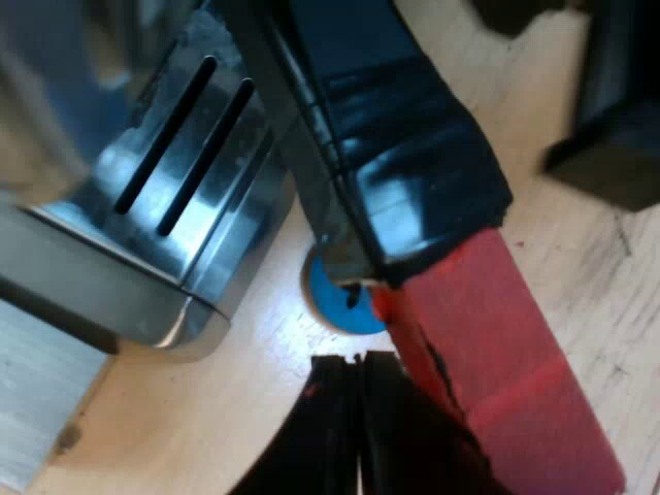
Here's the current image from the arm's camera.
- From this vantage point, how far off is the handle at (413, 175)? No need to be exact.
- Its depth is about 10 cm.
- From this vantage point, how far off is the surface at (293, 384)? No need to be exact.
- Its depth is about 28 cm.
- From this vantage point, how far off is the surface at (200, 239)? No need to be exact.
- Its depth is about 22 cm.
